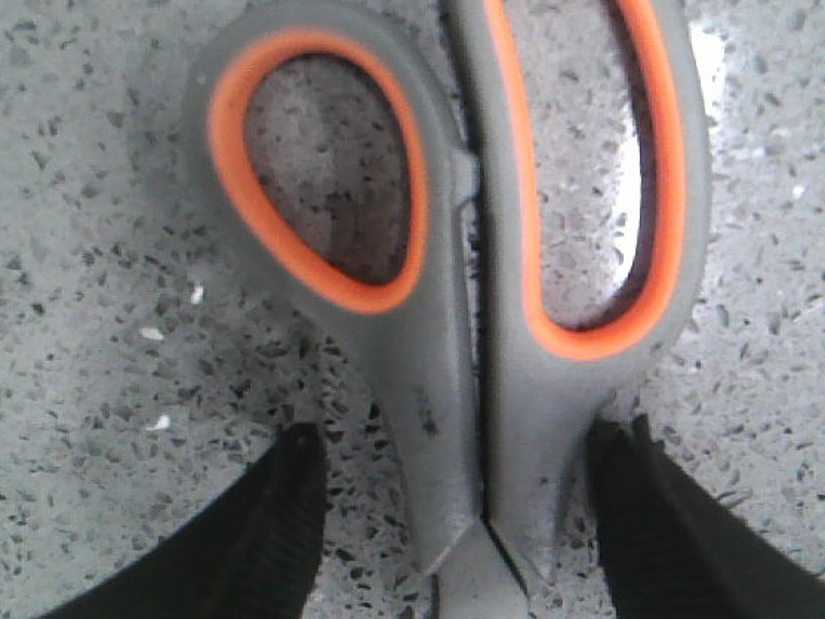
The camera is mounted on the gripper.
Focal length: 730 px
- the scissors at pixel [483, 499] depth value (mm): 121
- tool-frame up/down offset to the scissors at pixel [483, 499] (mm): 6 down
